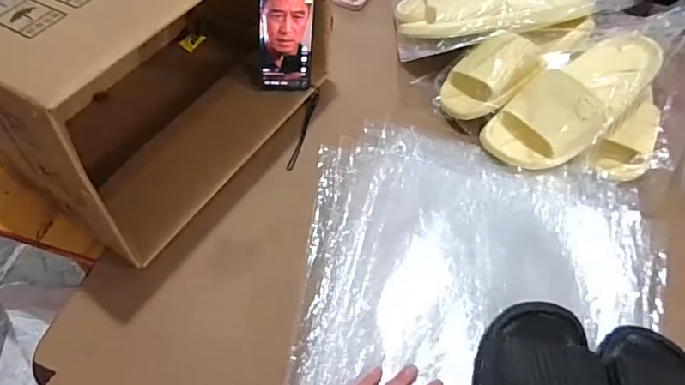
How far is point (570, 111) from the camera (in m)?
0.58
